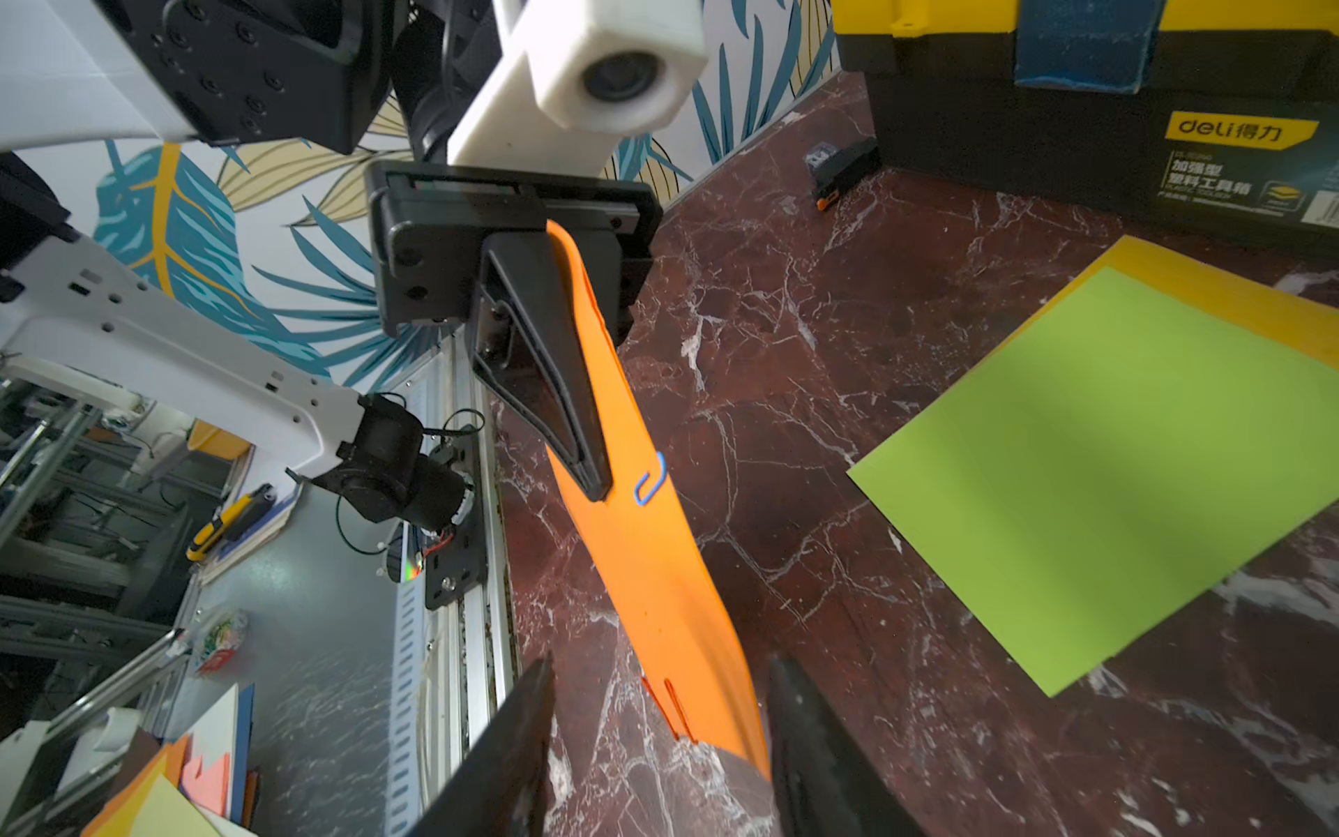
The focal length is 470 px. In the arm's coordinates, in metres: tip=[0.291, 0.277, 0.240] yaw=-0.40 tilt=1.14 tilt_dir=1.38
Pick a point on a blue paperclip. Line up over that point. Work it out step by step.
Blue paperclip: at (650, 482)
Going straight down, the gripper lands at: (715, 701)
Error right in the image: about -0.003 m
Error up in the image: about 0.044 m
Image right, in the arm's axes = (cos(yaw), sin(yaw)) = (cos(-0.40), sin(-0.40)) = (0.921, -0.389)
Image up, in the arm's axes = (-sin(yaw), cos(yaw)) = (0.389, 0.921)
Move = error right * image right + error up * image up = -0.003 * (0.921, -0.389) + 0.044 * (0.389, 0.921) = (0.014, 0.042) m
Target = tip + move = (0.291, 0.277) + (0.014, 0.042) = (0.305, 0.319) m
Distance to move = sqrt(0.014^2 + 0.042^2) = 0.044 m
Lined up before moving (within 0.02 m)? 0.044 >= 0.02, so no
